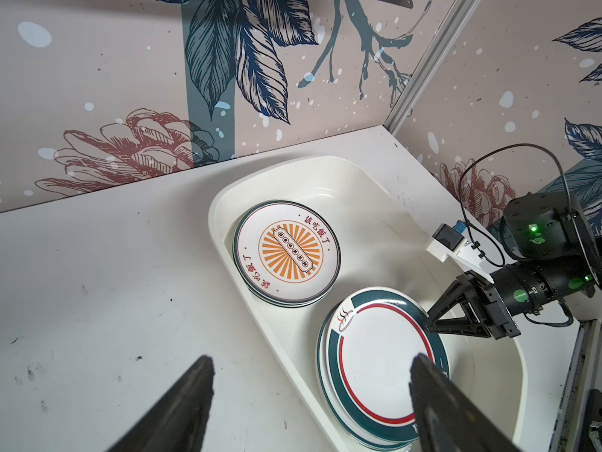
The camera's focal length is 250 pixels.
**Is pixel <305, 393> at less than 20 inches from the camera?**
Yes

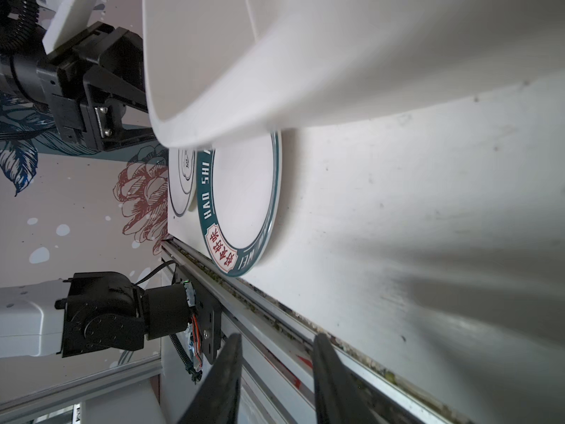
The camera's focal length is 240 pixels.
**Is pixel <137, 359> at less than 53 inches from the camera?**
Yes

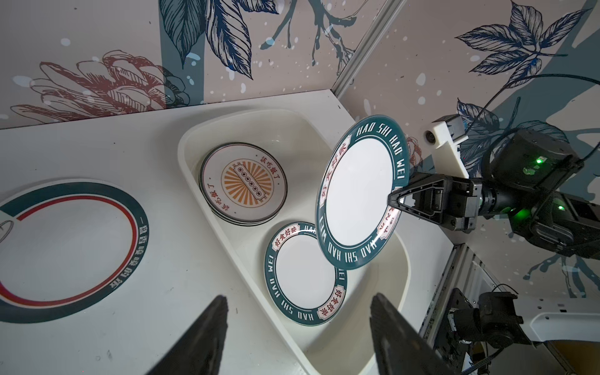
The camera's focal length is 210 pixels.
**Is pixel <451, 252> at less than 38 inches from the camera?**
Yes

